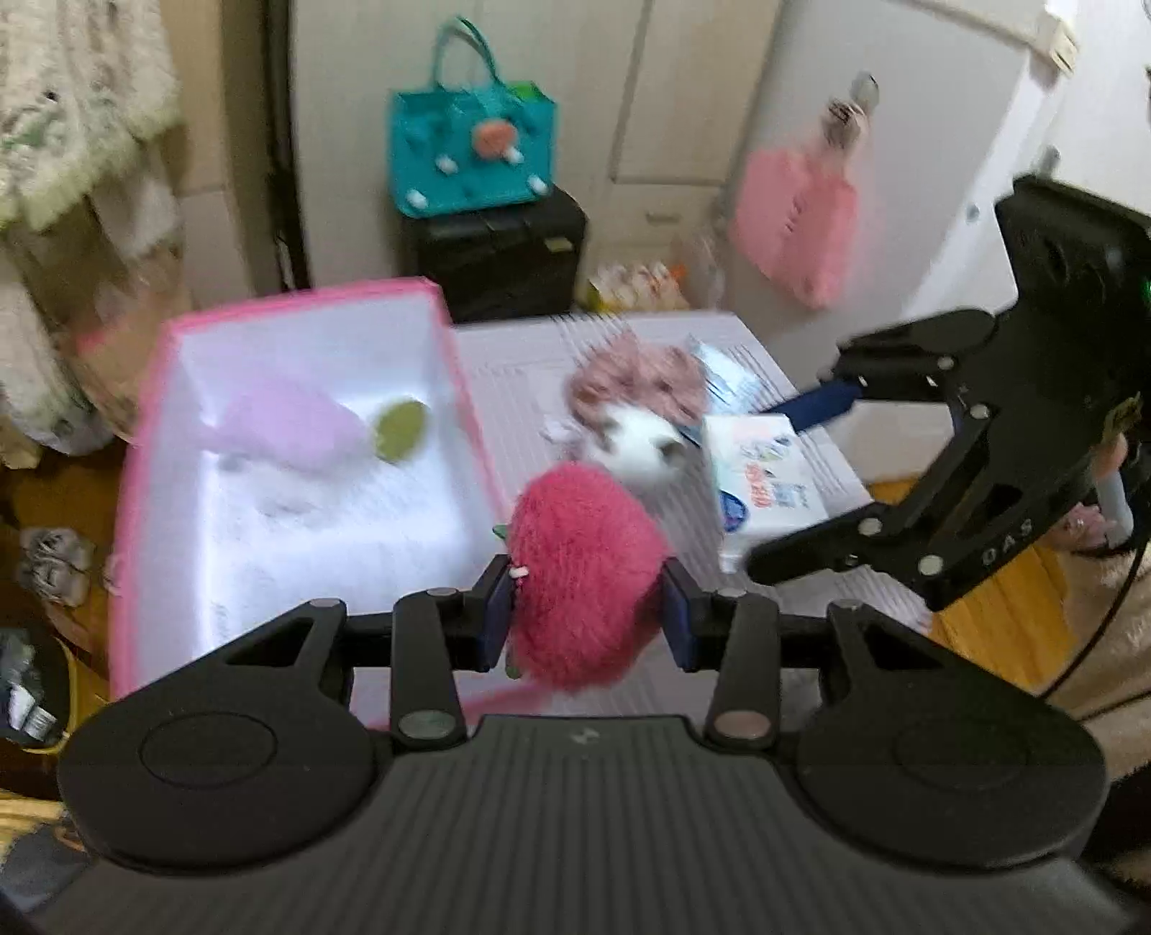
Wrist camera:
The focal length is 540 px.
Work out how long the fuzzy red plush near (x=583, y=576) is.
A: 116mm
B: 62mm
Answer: B
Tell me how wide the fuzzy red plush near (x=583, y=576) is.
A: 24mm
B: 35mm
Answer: B
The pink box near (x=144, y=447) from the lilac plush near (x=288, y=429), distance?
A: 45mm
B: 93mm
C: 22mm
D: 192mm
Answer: B
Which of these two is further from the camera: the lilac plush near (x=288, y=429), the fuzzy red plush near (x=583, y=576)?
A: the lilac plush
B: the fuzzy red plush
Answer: A
